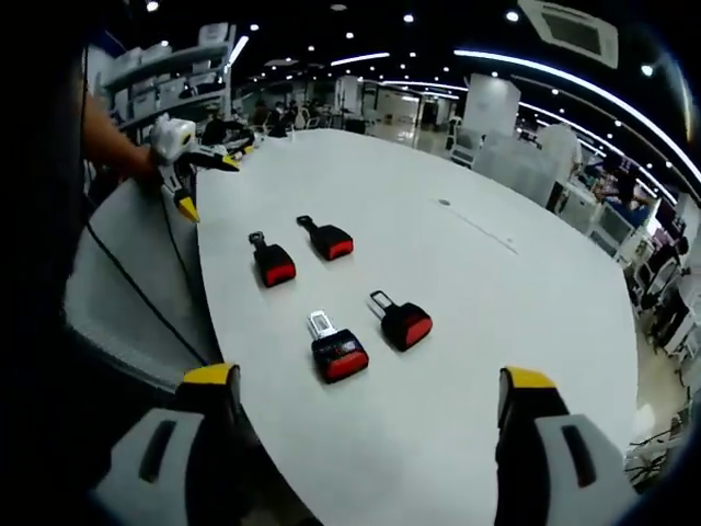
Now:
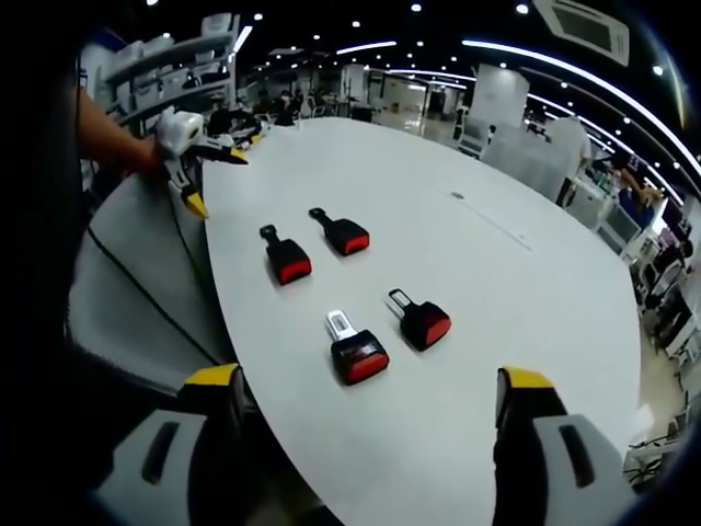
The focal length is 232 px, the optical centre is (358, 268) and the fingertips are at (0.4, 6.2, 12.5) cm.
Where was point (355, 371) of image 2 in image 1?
[335, 370]
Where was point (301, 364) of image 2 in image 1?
[284, 364]
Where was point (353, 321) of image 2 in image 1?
[334, 321]
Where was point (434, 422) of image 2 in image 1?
[415, 421]
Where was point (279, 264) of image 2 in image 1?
[266, 268]
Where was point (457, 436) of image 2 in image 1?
[439, 435]
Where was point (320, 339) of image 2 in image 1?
[302, 338]
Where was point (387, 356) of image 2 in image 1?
[366, 355]
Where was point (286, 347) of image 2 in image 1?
[269, 347]
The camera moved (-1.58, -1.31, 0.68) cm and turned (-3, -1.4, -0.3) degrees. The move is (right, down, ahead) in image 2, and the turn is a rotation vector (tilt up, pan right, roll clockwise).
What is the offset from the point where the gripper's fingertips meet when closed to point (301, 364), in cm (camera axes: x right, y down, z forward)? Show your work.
Match in image 1: (284, 364)
Lens distortion: too large to triangulate
Depth by eye ≈ 23.1 cm
Right of the camera ≈ -6.1 cm
Down from the camera ≈ 10.3 cm
Offset = (right, down, depth) - fingertips = (-6.1, 10.3, 23.1) - (0.4, 6.2, 12.5) = (-6.5, 4.1, 10.6) cm
Is that point where the fingertips would close? no
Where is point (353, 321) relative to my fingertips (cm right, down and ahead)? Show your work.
Match in image 1: (334, 321)
Lens distortion: small
Without the rotation = (334, 321) rotated by (3, 1.4, 0.3) degrees = (340, 308)
Parallax in x = 340 - 353 = -13 px
Pixels from centre = 340 - 358 = -18 px
Depth = (focal length × move right - pixels from centre × move ahead) / parallax = (232 × (-1.58) - (-18) × 0.68) / (-13) = (-366.56 - (-12.24)) / (-13) = -354.32 / (-13) = 27.3 cm
Right of the camera = (x - centre x) × depth / focal length = (353 - 358) × 27.3 / 232 = -0.6 cm
Down from the camera = (y - centre y) × depth / focal length = (321 - 268) × 27.3 / 232 = 6.2 cm
Offset = (right, down, depth) - fingertips = (-0.6, 6.2, 27.3) - (0.4, 6.2, 12.5) = (-1.0, 0.0, 14.8) cm
Is that point where the fingertips would close? no
